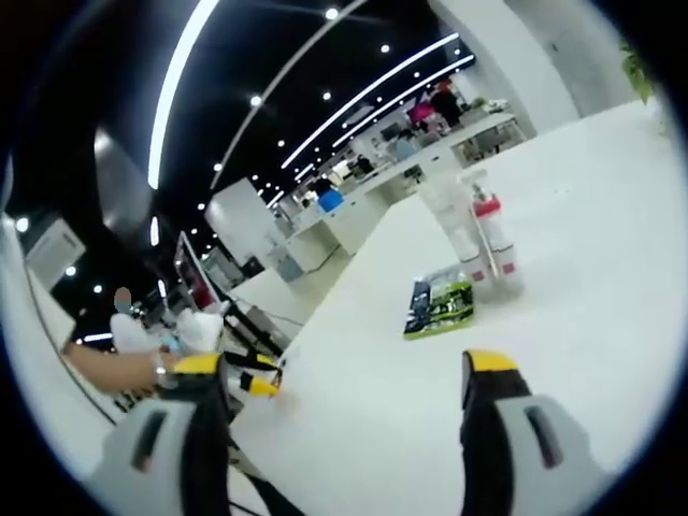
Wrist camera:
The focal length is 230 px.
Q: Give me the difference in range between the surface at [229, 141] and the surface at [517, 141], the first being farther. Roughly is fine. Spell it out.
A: Ninety centimetres
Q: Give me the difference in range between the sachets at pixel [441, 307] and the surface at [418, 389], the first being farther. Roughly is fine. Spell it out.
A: Nine centimetres
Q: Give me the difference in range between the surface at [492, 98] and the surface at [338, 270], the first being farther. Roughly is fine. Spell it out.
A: Fifty-four centimetres
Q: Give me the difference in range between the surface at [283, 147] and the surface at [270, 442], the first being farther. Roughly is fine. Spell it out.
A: Four hundred thirty-seven centimetres
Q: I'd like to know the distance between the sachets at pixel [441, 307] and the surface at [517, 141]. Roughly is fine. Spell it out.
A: Three hundred thirty-seven centimetres
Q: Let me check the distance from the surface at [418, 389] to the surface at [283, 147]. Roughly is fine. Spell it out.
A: Five hundred thirty-seven centimetres
